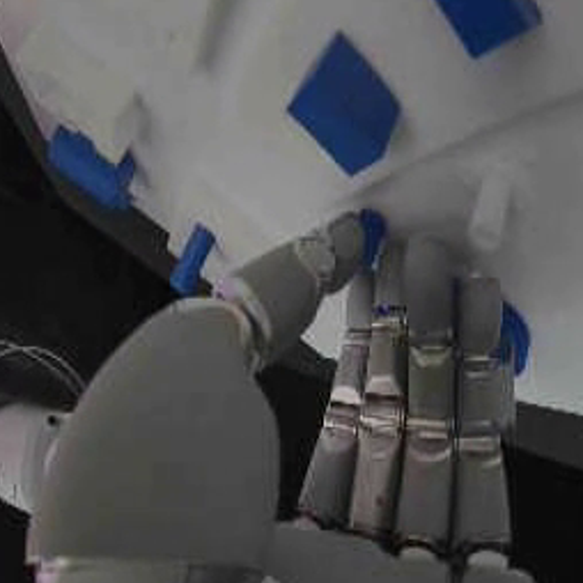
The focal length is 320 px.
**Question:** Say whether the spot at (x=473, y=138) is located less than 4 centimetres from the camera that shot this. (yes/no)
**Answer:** no

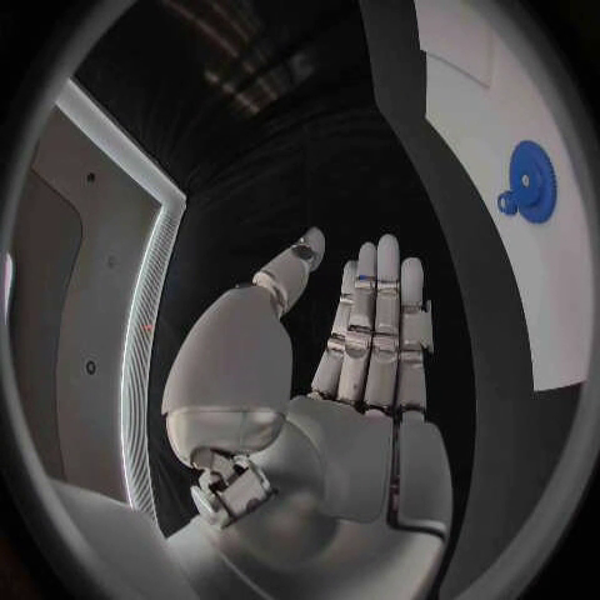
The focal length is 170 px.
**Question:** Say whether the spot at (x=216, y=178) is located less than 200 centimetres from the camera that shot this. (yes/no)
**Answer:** yes

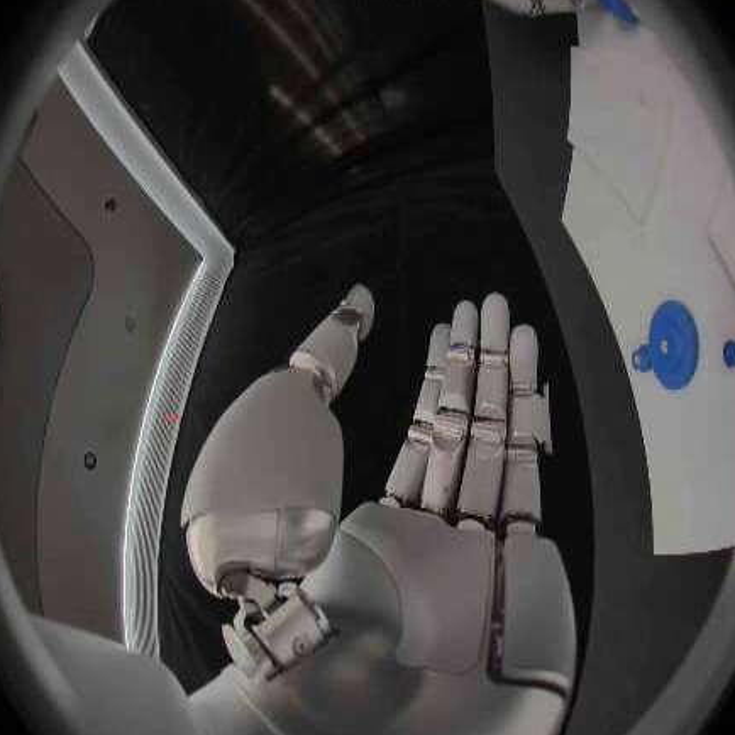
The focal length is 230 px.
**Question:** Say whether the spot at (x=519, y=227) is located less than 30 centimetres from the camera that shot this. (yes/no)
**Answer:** no

